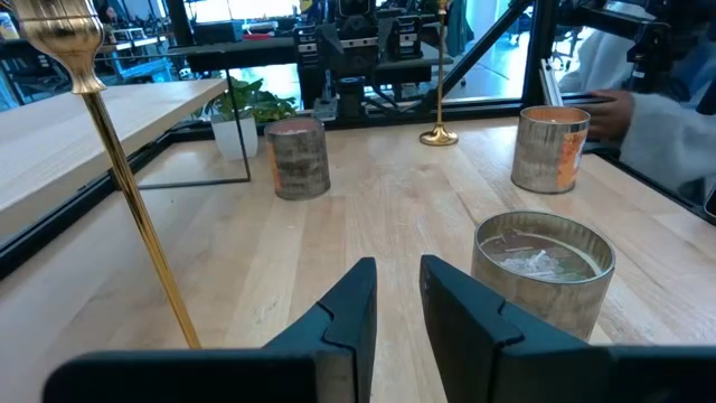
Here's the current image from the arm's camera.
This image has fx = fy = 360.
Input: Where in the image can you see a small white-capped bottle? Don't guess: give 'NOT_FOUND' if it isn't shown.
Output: NOT_FOUND
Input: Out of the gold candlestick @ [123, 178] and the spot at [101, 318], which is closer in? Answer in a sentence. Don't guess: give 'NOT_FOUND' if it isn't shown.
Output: The gold candlestick @ [123, 178] is closer to the camera.
